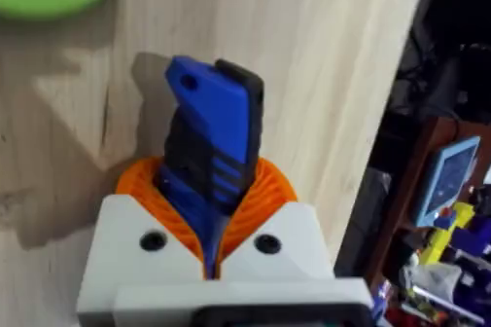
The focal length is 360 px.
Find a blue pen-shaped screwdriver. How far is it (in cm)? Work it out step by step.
Pixel: (210, 123)
Edges: (162, 165), (254, 171)
Apparent size = √((254 - 162)² + (171 - 165)²) = 92 px
Actual size ≈ 4.4 cm
Distance = focal length × actual size / apparent size = 360 × 4.4 / 92 = 17.2 cm
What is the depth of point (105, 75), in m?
0.166
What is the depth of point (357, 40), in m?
0.299
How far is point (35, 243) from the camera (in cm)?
17.3
